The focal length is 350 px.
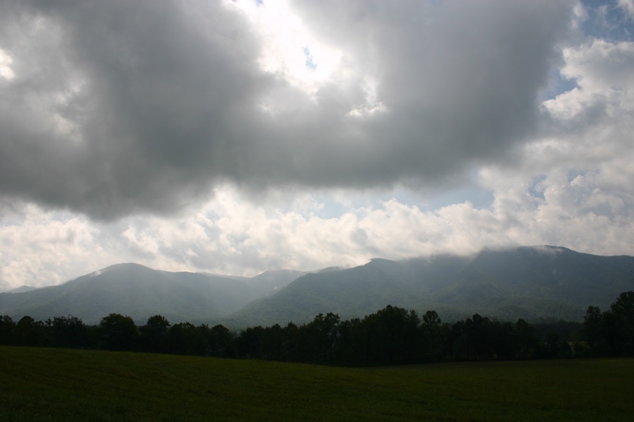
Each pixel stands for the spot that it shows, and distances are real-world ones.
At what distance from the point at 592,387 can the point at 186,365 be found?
52.8 meters

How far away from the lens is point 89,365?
41.3 m

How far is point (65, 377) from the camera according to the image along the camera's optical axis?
110ft

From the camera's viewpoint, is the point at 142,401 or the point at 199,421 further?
the point at 142,401

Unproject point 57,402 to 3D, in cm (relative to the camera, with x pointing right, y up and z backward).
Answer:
(-1754, -1292, -2384)

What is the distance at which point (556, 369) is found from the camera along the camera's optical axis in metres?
72.1

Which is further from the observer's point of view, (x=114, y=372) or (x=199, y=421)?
(x=114, y=372)

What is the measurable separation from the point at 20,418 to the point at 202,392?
14.6 metres

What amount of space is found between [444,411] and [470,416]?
204 cm

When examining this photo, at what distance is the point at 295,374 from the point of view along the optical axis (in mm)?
48156

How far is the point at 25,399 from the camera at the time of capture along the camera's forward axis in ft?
78.2

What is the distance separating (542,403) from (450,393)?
827 cm

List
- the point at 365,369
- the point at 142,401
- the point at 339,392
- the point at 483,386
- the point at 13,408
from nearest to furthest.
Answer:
the point at 13,408 → the point at 142,401 → the point at 339,392 → the point at 483,386 → the point at 365,369

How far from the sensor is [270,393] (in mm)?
33219

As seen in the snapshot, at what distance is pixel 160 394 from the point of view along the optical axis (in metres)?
29.3

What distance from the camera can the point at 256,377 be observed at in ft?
139

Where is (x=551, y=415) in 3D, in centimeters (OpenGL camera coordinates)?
(1900, -1654, -2862)

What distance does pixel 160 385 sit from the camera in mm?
33438

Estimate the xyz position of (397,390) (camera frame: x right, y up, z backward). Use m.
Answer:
(8.80, -19.56, -38.50)

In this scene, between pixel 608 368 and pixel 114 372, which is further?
pixel 608 368

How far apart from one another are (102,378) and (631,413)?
4734 cm

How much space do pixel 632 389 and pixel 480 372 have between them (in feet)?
91.7

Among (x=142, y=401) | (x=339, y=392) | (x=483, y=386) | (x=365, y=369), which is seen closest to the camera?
(x=142, y=401)
